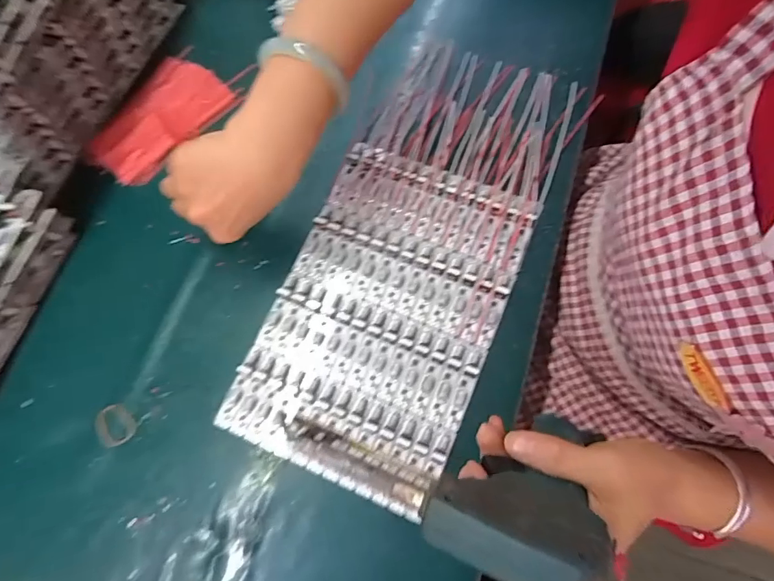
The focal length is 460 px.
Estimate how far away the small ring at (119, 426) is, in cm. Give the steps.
Edge pixels: (96, 435), (133, 414)
True span ≈ 3.6 cm
Span in the image = √((133 - 96)² + (435 - 414)²) = 43 px
Distance from the camera = focal length · true span / span in the image = 460 · 3.6 / 43 = 38.5 cm
